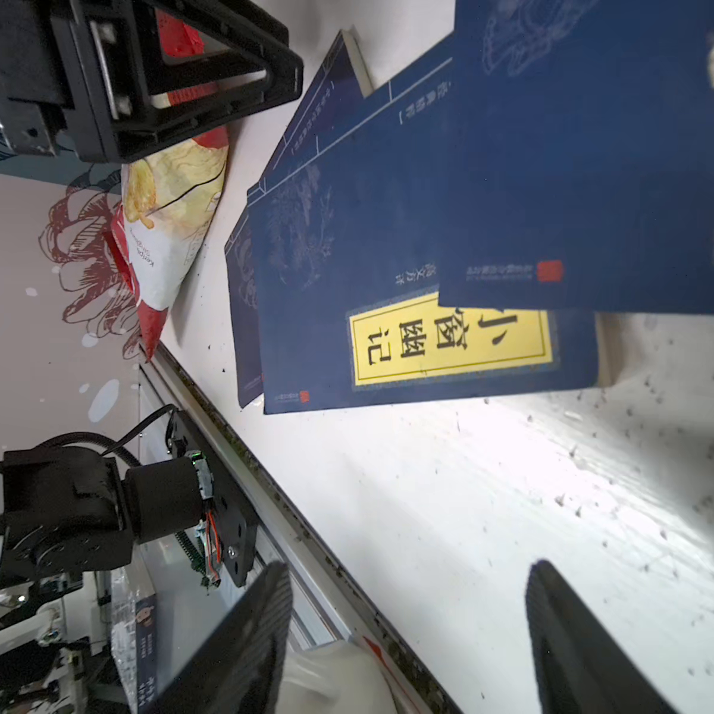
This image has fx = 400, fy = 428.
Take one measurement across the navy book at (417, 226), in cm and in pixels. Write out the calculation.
Actual size: about 12.4 cm
Opposite edges: (404, 71), (433, 399)
Size in the image = sqrt((433 - 404)^2 + (399 - 71)^2) = 329 px
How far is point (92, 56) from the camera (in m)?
0.131
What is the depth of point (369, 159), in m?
0.176
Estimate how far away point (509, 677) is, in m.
0.160
